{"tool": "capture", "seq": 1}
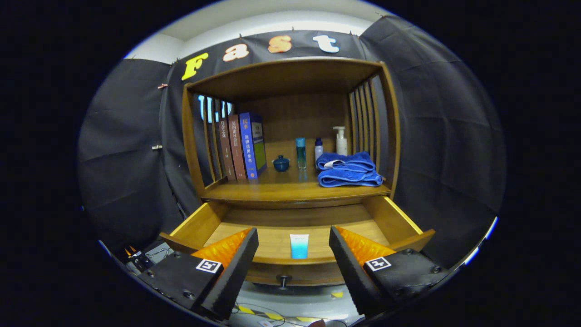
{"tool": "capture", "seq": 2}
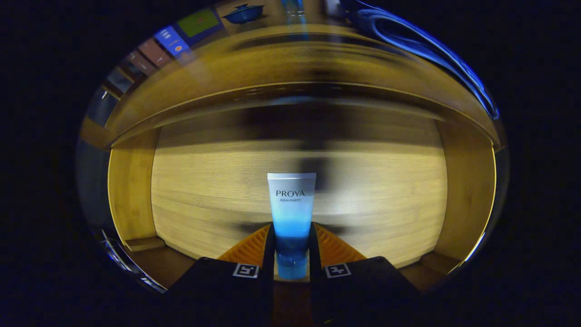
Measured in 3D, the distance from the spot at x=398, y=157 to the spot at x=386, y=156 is 14 mm.
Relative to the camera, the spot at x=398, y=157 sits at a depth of 114 mm.
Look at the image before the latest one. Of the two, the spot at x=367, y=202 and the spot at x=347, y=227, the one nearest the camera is the spot at x=347, y=227.
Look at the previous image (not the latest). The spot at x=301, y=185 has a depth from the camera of 431 mm.
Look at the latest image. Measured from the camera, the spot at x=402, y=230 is 119 mm away.
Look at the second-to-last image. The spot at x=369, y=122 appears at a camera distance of 421 mm.
